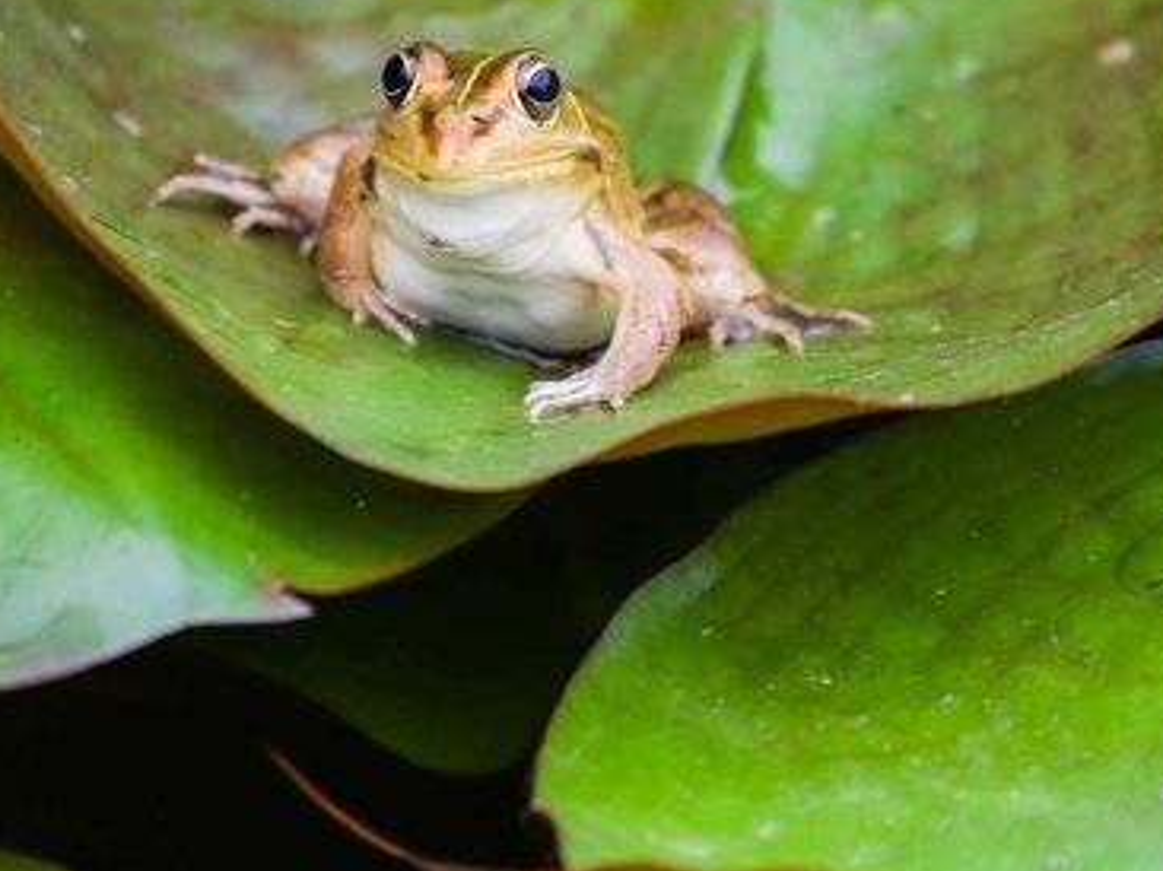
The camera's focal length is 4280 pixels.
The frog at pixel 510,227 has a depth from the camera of 0.394m.
